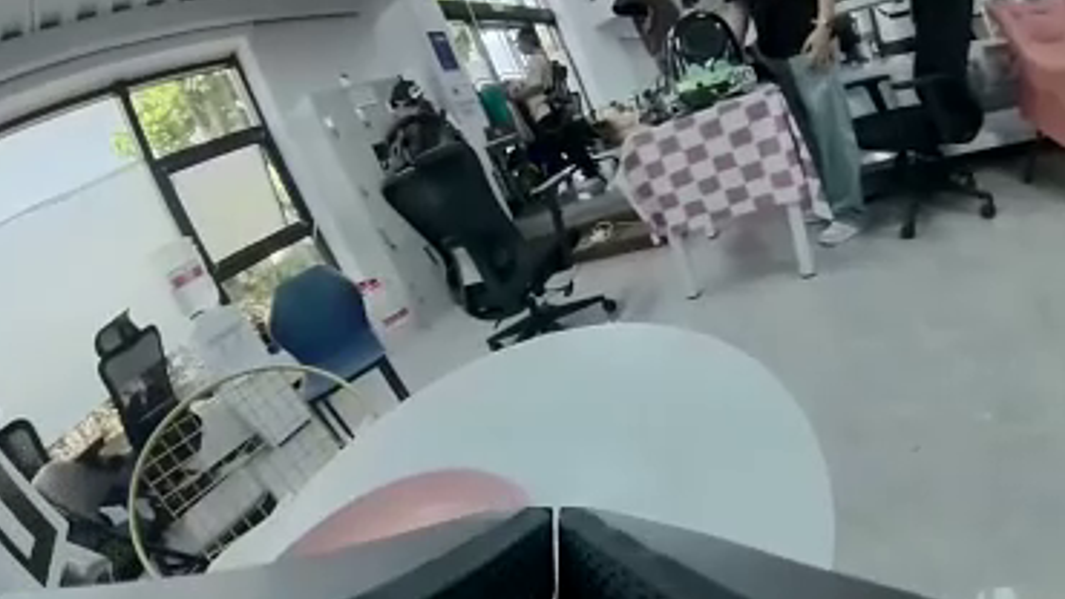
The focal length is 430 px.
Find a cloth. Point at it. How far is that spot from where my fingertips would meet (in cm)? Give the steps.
Where the fingertips would meet: at (533, 501), depth ~ 10.7 cm
Cloth: at (735, 159), depth ~ 148.0 cm
Ahead = object depth - fingertip depth = 148.0 - 10.7 = 137.3 cm
Right of the fingertips ~ 64.0 cm
Down from the fingertips ~ -54.6 cm
Straight-line distance = sqrt(ahead**2 + right**2 + down**2) = sqrt(137.3**2 + 64.0**2 + (-54.6)**2) = 161.0 cm
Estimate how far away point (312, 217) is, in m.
2.99
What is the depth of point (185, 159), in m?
2.30
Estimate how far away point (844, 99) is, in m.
1.46
